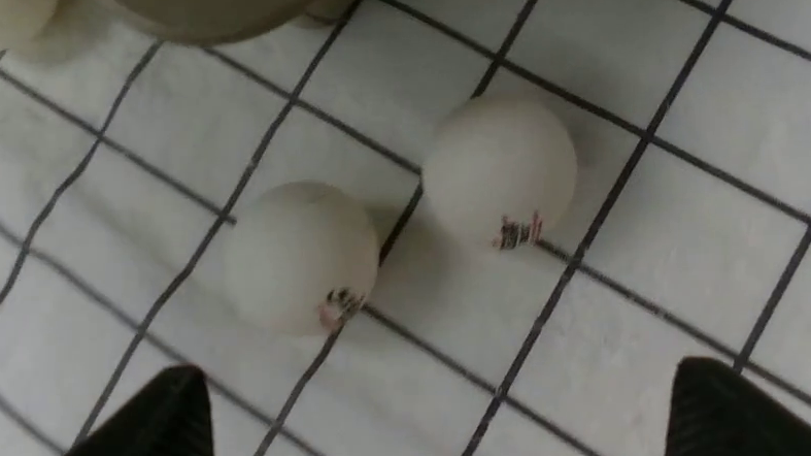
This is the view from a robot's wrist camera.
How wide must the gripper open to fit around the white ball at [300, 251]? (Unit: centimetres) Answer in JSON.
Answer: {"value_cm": 4.1}
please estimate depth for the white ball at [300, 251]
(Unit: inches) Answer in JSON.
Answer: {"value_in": 9.7}
